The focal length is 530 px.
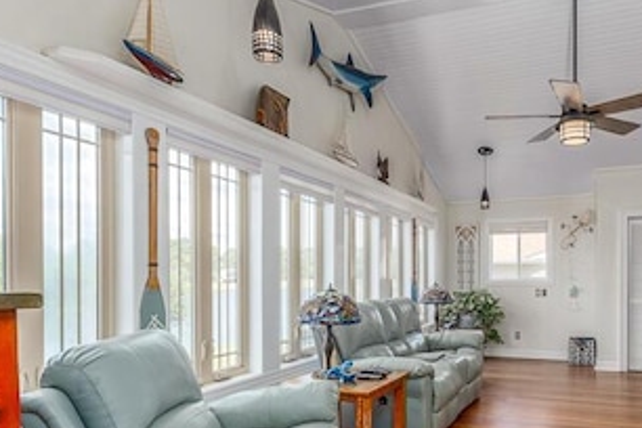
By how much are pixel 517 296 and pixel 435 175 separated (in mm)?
2124

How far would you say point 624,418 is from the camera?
394cm

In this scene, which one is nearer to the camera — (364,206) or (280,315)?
(280,315)

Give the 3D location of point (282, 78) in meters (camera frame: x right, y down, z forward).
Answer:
(-0.23, -0.95, 4.10)

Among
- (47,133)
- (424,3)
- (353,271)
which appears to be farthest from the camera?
(353,271)

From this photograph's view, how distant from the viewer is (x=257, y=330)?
3.71m

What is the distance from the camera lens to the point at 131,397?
6.48ft

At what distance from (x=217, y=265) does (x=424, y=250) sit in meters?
4.08

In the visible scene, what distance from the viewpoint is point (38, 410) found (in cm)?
173

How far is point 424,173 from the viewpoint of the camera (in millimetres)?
7104

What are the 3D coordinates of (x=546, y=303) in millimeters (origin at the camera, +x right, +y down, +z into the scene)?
(3225, 1268, 7066)

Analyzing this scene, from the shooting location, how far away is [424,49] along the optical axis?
518 cm

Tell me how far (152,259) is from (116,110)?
2.39 feet

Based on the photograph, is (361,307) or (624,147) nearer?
(361,307)

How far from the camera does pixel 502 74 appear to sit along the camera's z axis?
523cm

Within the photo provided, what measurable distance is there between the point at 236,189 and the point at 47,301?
144 cm

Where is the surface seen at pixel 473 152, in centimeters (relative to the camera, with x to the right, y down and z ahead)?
(196, -77, 665)

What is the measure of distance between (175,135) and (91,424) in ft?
5.67

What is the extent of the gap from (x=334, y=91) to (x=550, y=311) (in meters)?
4.49

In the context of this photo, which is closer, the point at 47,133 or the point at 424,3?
the point at 47,133

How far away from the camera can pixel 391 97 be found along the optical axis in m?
5.95

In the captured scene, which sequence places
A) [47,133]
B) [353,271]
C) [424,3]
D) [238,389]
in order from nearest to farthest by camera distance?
[47,133] → [238,389] → [424,3] → [353,271]

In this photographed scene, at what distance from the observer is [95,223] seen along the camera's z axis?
283 cm
